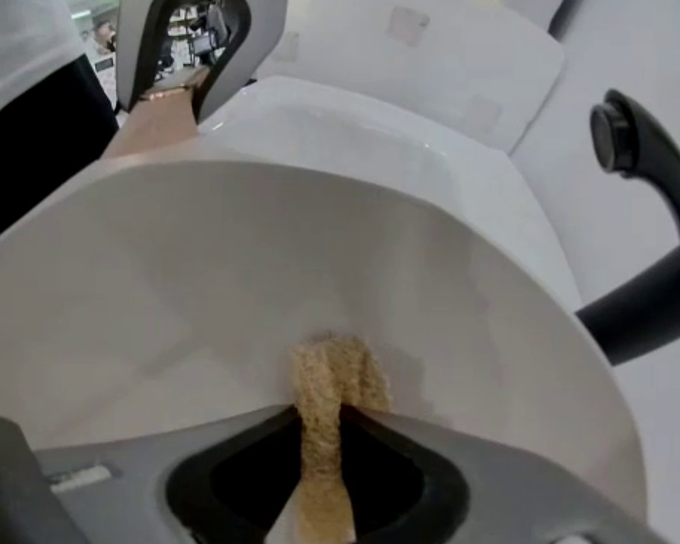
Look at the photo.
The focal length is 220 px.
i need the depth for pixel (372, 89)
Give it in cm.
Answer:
~33.3cm
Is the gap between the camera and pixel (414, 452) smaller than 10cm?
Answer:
Yes
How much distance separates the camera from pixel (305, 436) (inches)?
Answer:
~3.4in
